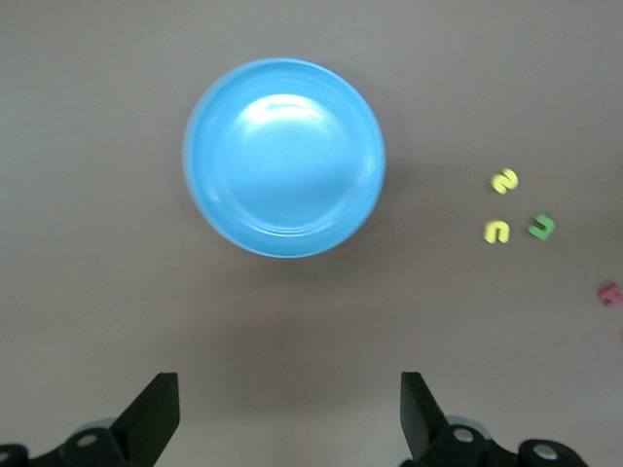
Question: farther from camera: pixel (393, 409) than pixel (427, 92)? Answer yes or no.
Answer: yes

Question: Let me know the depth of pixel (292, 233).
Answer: 41.2 cm

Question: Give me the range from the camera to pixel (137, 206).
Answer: 41.4 cm

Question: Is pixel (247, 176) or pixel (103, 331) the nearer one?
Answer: pixel (247, 176)

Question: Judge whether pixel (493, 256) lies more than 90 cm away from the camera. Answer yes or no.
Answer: no

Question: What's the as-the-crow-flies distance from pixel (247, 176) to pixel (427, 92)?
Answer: 20.3 cm

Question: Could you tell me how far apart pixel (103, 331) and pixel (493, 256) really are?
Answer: 47.5 cm

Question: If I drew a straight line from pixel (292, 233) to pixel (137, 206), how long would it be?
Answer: 17.3 cm

